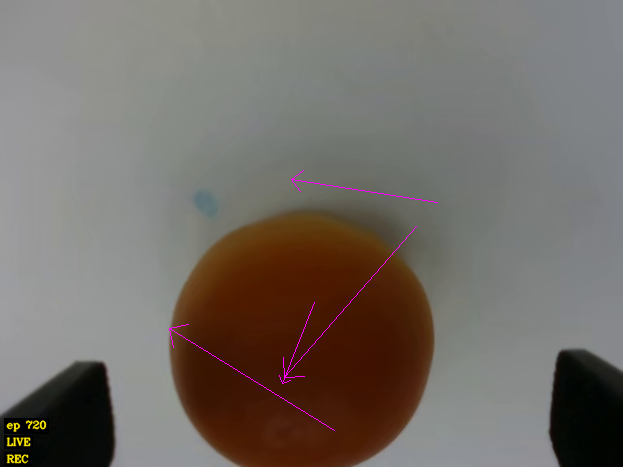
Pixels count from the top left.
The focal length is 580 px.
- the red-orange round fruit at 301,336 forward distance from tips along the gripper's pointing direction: 0.9 cm.
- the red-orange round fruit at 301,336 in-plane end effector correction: 0.7 cm to the left, then 0.6 cm up.
